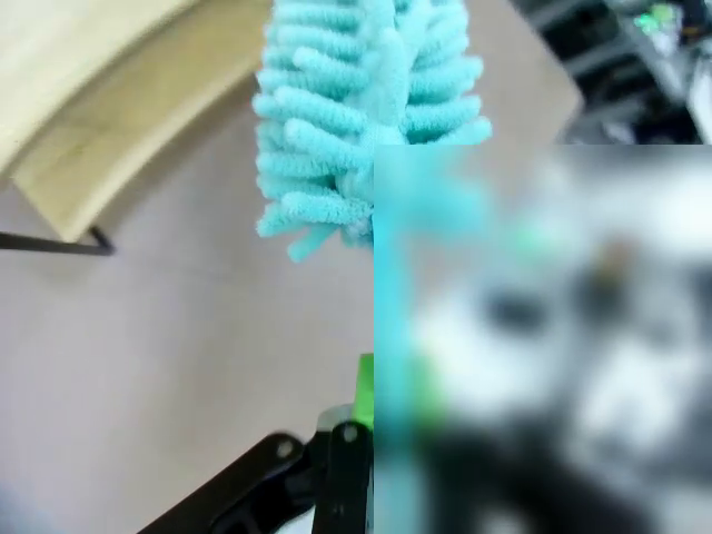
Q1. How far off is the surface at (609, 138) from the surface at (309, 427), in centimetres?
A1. Around 212.9 cm.

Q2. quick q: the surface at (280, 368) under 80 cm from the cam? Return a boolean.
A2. True

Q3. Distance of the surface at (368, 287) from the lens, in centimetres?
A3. The surface at (368, 287) sits about 55.3 cm away.

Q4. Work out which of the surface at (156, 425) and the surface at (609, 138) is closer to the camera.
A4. The surface at (156, 425) is the nearer one.

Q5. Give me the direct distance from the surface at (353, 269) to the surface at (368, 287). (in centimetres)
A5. Straight line: 3.4 cm.

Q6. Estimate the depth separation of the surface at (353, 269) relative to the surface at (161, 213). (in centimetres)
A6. The surface at (353, 269) is farther by 8.9 cm.

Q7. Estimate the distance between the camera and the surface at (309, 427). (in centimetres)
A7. 52.8 cm.

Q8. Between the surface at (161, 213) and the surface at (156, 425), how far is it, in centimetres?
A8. 27.3 cm or so.

